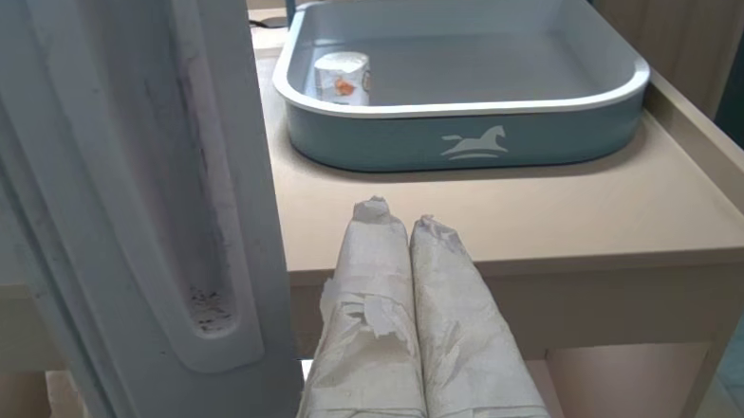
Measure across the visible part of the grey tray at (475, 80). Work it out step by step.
True size ≈ 33.1 cm
Endpoints: (277, 91), (650, 71)
Size in pixels = √((650 − 277)² + (91 − 71)²) = 374 px
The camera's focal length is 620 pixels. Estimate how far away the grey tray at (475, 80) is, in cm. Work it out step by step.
Depth = focal length × true size ÷ size in pixels = 620 × 33.1 ÷ 374 = 54.9 cm
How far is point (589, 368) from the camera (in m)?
0.817
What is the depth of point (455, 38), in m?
0.782
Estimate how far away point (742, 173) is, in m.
0.465
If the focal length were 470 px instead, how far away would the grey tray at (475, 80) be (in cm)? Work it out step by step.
Depth = focal length × true size ÷ size in pixels = 470 × 33.1 ÷ 374 = 41.6 cm
